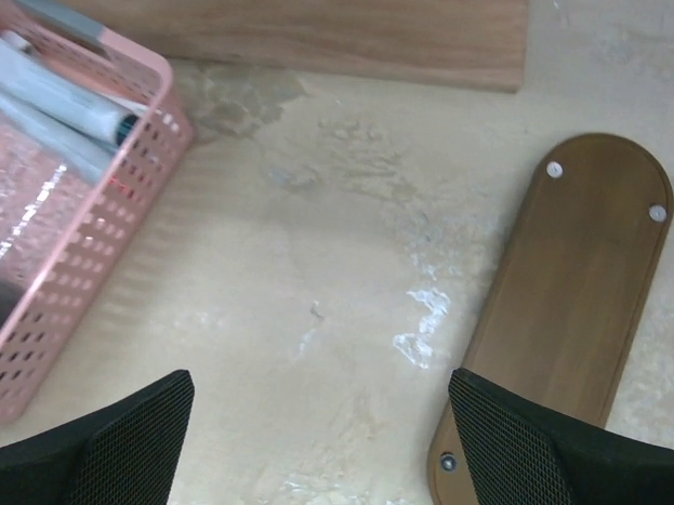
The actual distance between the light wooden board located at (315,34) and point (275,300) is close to 22 cm.
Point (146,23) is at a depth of 40 cm.
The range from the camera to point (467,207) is 37 cm.
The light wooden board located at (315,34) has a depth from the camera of 39 cm.
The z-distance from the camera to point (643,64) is 39 cm.
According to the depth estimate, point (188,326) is 36 cm from the camera.
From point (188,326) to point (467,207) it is 24 cm.
